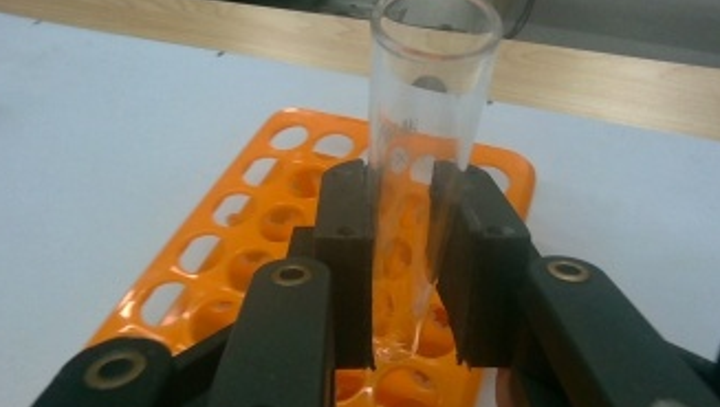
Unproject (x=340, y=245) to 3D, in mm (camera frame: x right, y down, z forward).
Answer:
(-3, 7, 77)

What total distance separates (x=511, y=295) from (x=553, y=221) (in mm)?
170

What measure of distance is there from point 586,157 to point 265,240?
0.18 meters

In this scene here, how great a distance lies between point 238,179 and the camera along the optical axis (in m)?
0.20

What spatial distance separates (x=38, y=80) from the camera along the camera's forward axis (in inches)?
14.23

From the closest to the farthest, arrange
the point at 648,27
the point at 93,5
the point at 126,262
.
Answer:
the point at 126,262 < the point at 93,5 < the point at 648,27

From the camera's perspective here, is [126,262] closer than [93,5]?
Yes

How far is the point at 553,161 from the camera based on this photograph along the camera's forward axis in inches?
10.08

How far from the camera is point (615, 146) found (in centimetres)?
25.9

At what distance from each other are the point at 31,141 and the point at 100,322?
0.16m

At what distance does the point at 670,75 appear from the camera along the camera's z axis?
0.32 m

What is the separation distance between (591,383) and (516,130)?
9.35 inches

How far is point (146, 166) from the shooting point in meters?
0.29

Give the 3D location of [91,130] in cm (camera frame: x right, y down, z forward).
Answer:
(-17.7, -4.8, 31.7)

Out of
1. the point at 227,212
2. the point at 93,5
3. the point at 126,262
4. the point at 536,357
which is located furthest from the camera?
the point at 93,5

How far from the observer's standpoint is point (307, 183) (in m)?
0.20

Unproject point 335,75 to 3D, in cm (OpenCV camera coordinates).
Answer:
(-1.6, -8.7, 32.6)

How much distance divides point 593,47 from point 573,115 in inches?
52.44

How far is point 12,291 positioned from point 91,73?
0.618 ft

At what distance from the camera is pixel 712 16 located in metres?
1.45

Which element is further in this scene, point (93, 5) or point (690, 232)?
point (93, 5)

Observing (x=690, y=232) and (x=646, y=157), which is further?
(x=646, y=157)

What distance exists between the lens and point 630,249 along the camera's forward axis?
218 millimetres
